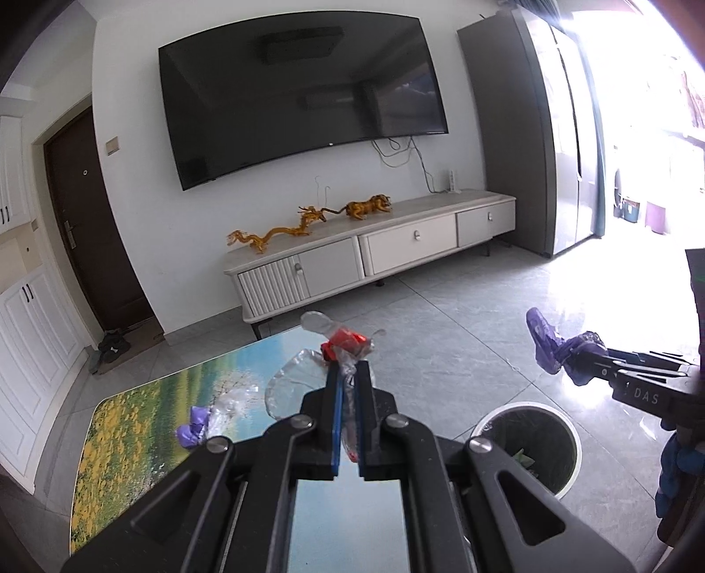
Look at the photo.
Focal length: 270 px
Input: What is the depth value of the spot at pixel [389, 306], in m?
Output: 1.362 m
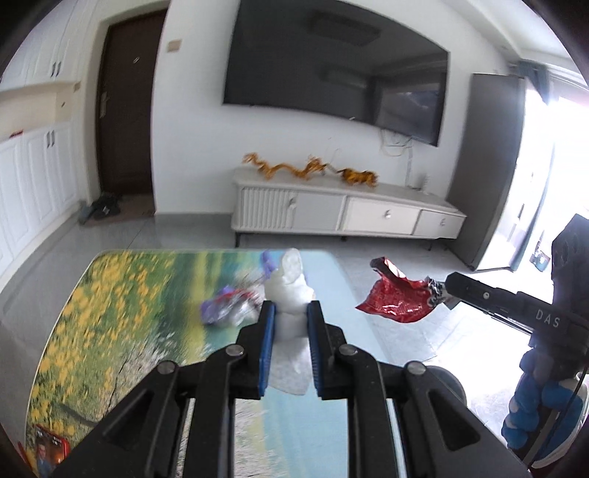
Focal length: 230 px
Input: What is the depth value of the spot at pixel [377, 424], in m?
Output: 0.041 m
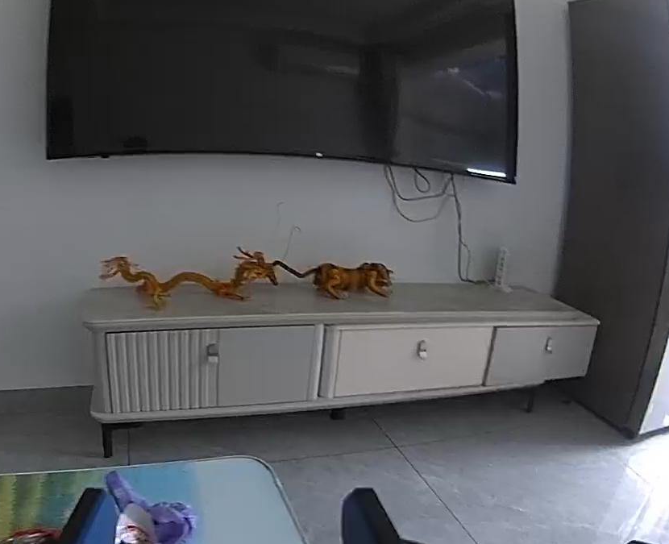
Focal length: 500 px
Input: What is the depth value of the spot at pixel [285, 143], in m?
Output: 1.422 m
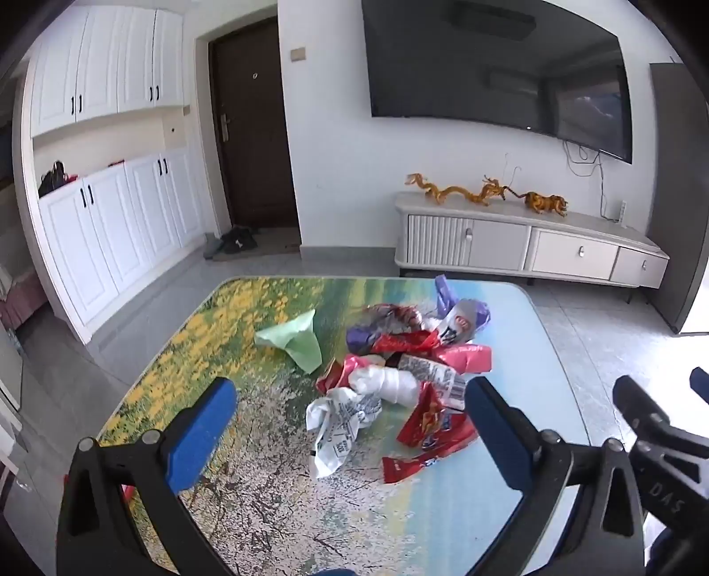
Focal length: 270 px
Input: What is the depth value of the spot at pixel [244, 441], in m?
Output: 0.231 m
